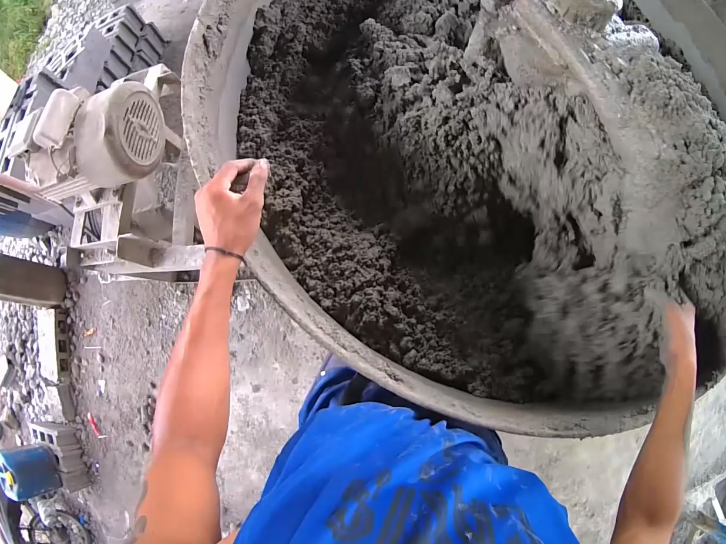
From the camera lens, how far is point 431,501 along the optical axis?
0.739 feet

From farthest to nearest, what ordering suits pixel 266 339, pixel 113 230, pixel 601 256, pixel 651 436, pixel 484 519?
pixel 266 339
pixel 113 230
pixel 601 256
pixel 651 436
pixel 484 519

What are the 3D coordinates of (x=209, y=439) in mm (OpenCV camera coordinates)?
(-160, 172, 324)

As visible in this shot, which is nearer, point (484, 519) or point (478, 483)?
point (484, 519)

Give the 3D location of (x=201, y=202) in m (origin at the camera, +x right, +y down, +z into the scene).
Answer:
(-0.179, -0.077, 0.372)

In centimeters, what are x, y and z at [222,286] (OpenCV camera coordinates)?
(-15.5, 1.6, 38.1)

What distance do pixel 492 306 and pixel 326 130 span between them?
0.497 metres

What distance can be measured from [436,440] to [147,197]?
48.96 inches

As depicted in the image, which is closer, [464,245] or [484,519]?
[484,519]

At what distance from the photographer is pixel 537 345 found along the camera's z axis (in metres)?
0.570

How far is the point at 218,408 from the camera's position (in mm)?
348

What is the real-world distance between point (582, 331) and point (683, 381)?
0.222 m

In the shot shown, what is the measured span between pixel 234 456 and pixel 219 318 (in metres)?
1.435

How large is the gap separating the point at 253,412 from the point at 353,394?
1.182m

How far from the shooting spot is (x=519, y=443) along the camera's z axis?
133.2cm

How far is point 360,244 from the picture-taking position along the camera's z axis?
66.5 cm

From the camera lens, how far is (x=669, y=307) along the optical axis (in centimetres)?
37.3

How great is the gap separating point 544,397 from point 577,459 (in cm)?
129.6

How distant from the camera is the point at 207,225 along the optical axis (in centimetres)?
37.9

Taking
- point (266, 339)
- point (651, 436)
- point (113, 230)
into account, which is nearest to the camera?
point (651, 436)

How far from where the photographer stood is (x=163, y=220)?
118.9cm

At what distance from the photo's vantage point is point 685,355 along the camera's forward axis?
325 mm

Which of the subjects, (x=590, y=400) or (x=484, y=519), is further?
(x=590, y=400)
